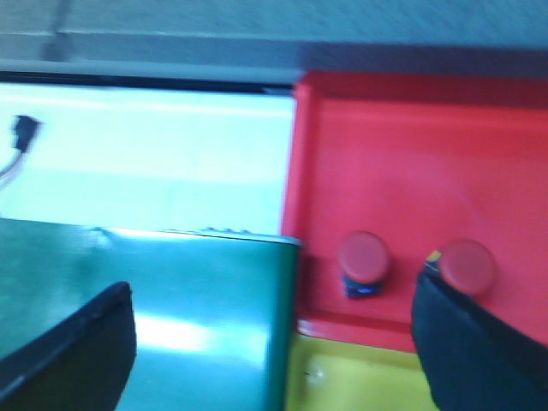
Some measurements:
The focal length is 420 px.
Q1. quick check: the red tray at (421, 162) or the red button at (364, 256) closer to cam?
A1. the red button

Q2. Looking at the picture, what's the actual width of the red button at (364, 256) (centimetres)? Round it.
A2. 3 centimetres

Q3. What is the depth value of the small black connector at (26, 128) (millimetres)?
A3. 465 millimetres

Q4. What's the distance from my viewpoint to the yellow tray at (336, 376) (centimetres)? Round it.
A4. 34 centimetres

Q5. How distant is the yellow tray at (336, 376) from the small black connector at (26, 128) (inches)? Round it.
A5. 16 inches

